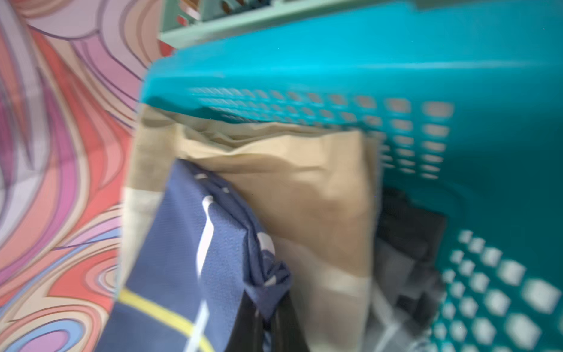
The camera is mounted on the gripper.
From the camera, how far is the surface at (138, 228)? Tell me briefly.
Relative to the camera, the surface at (138, 228) sits at a depth of 7 in.
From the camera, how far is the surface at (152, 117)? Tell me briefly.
Relative to the camera, the surface at (152, 117) sits at a depth of 7 in.
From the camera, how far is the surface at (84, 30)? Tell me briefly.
Relative to the camera, the surface at (84, 30) sits at a depth of 12 in.
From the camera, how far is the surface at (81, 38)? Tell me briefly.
Relative to the camera, the surface at (81, 38) sits at a depth of 12 in.
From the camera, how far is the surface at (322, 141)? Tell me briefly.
Relative to the camera, the surface at (322, 141) sits at a depth of 4 in.
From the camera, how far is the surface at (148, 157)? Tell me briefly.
Relative to the camera, the surface at (148, 157) sits at a depth of 6 in.
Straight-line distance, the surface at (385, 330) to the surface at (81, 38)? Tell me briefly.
The distance from the surface at (385, 330) to the surface at (81, 38) is 20 in.
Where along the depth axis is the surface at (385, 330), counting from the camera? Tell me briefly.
From where the picture was taken, the surface at (385, 330) is about 4 in away.
